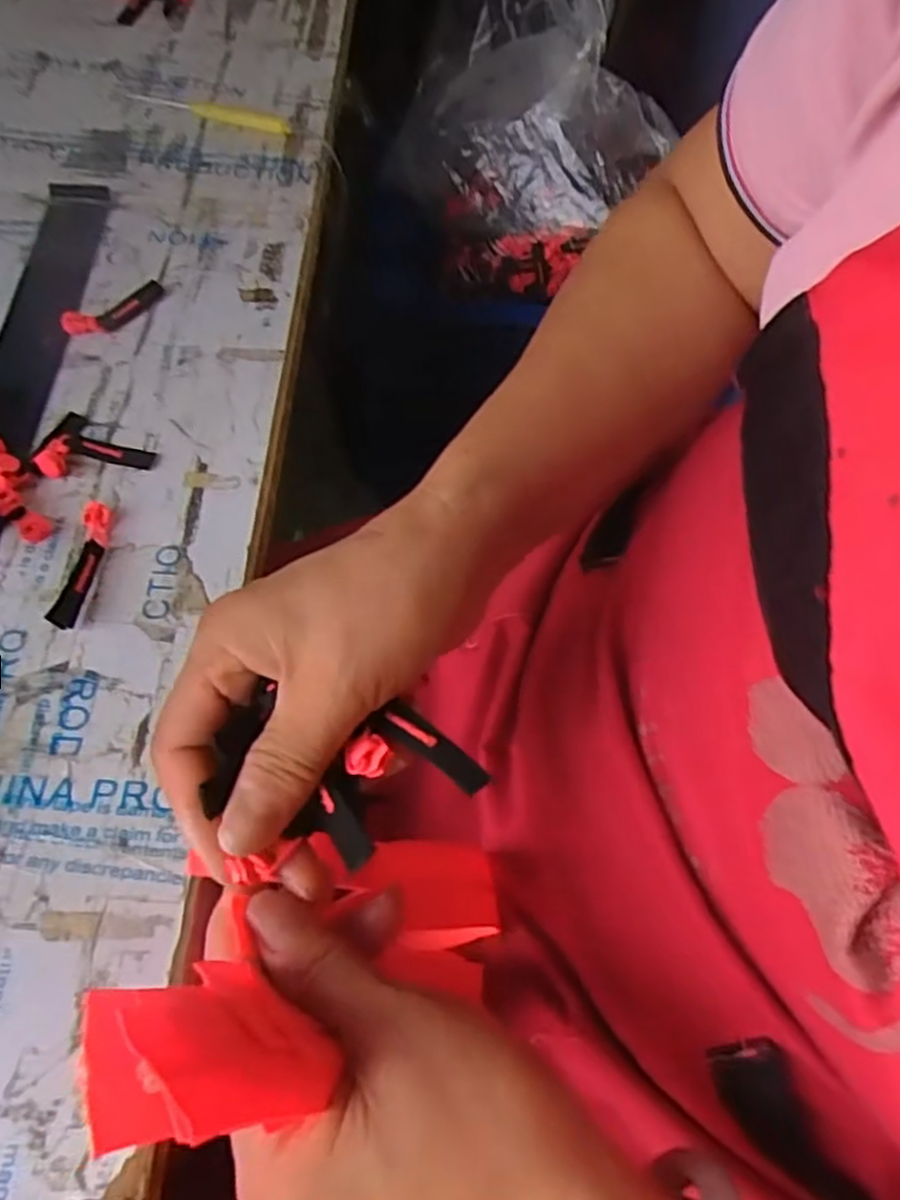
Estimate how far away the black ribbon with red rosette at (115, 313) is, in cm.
45.3
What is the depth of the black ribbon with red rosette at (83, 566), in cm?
36.8
